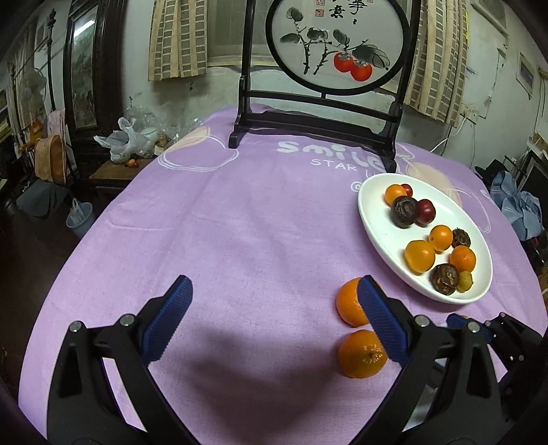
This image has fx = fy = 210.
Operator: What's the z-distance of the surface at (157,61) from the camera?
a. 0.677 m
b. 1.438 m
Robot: a
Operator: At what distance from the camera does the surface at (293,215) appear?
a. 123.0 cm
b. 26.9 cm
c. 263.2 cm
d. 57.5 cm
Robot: b
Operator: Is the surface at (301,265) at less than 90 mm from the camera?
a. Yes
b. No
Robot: b
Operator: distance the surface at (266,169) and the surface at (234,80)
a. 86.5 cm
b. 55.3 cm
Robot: a
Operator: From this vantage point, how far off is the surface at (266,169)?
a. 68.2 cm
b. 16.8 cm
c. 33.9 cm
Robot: c
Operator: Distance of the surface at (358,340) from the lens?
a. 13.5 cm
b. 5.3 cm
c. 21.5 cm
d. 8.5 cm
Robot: a
